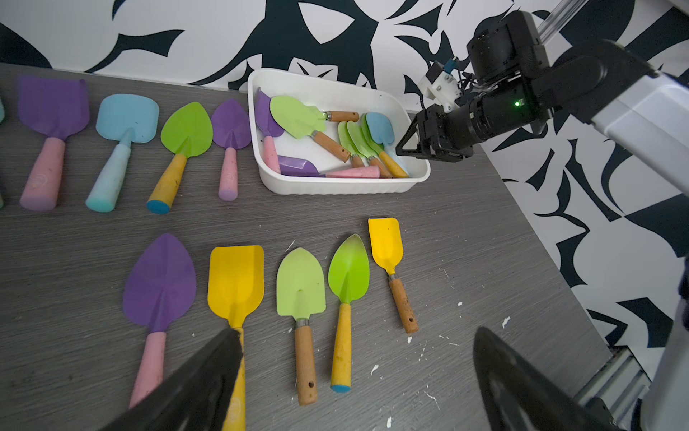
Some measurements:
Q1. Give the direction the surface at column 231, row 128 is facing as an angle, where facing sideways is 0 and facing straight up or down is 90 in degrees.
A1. 79

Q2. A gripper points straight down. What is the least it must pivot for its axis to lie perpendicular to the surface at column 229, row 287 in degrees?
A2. 11

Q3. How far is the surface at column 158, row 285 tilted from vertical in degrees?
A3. 86

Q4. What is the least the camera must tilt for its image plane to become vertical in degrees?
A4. 54

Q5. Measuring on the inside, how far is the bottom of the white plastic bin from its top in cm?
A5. 7

